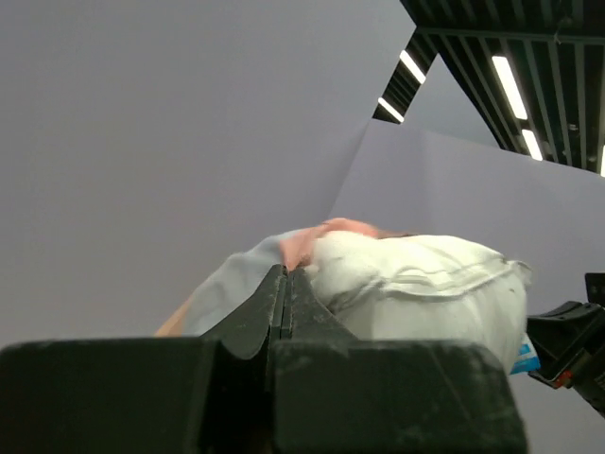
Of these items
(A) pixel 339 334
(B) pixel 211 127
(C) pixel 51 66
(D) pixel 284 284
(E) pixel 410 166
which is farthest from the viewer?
(E) pixel 410 166

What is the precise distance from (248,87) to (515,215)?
0.626m

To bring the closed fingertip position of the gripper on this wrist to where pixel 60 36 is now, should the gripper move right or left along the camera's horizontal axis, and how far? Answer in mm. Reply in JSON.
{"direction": "left", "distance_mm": 325}

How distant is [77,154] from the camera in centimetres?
57.0

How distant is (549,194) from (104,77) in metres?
0.856

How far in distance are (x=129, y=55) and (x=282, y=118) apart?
1.114 feet

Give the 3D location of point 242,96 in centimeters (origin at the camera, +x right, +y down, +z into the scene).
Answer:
(-12.4, -26.6, 72.6)

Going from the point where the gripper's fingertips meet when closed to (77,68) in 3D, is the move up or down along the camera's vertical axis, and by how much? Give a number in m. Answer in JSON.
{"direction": "up", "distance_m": 0.250}

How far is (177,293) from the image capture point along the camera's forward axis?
81.6 centimetres

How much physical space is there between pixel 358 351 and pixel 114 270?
759 mm

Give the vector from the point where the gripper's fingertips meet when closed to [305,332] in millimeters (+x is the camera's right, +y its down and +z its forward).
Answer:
(6, 6, -68)

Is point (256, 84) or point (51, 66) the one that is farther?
point (256, 84)

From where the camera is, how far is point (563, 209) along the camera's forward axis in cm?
74.9

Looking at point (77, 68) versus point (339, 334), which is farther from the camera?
point (77, 68)

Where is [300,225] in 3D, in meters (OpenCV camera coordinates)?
(-0.014, -0.019, 1.010)

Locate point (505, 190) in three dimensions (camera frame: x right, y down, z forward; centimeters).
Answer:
(44.6, -9.3, 81.8)

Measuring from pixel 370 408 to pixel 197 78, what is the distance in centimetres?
70.8

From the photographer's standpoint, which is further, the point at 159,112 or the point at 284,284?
the point at 159,112

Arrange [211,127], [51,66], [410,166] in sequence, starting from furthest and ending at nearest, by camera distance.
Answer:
[410,166] → [211,127] → [51,66]

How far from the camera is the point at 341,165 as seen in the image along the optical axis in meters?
1.041

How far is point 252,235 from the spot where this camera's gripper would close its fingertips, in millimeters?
759

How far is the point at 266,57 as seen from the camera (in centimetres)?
72.7

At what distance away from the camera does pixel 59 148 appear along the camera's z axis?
550 millimetres

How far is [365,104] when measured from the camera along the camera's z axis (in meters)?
1.008

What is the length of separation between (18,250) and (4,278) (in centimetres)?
5.2

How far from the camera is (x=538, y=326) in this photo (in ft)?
1.297

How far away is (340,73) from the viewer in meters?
0.892
